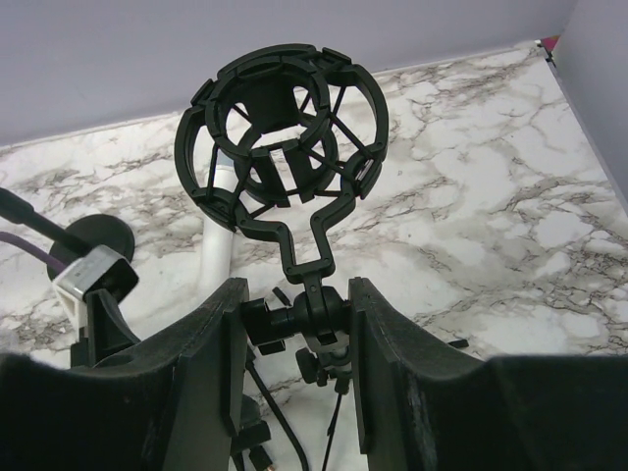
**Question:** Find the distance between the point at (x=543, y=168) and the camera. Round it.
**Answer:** That's 44 cm.

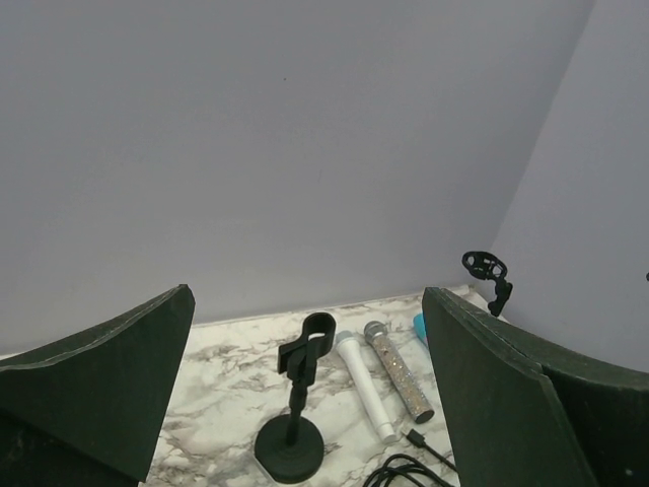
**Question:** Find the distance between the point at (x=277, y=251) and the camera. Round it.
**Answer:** That's 82 cm.

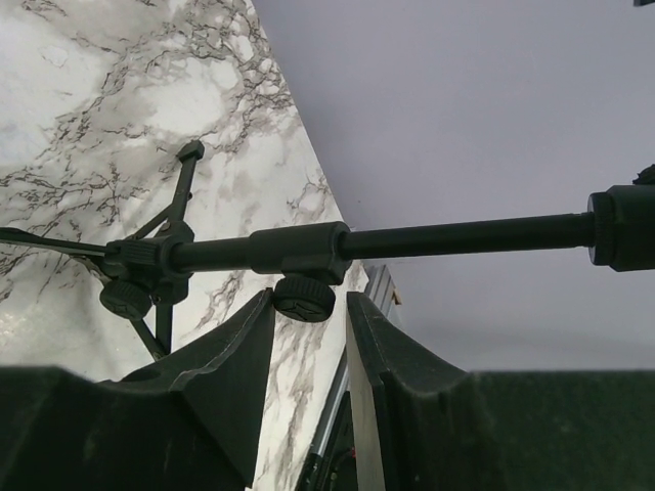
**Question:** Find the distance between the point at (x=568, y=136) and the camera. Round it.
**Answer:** That's 41 cm.

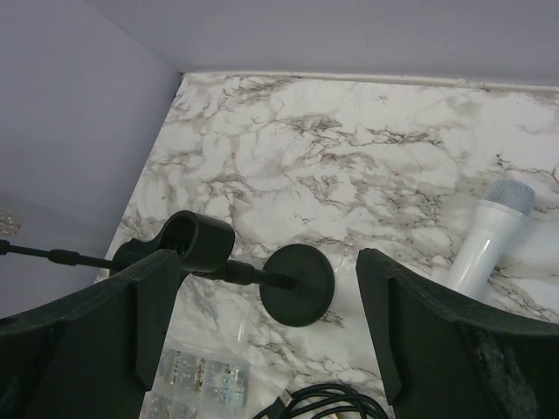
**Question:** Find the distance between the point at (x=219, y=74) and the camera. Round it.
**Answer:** That's 70 cm.

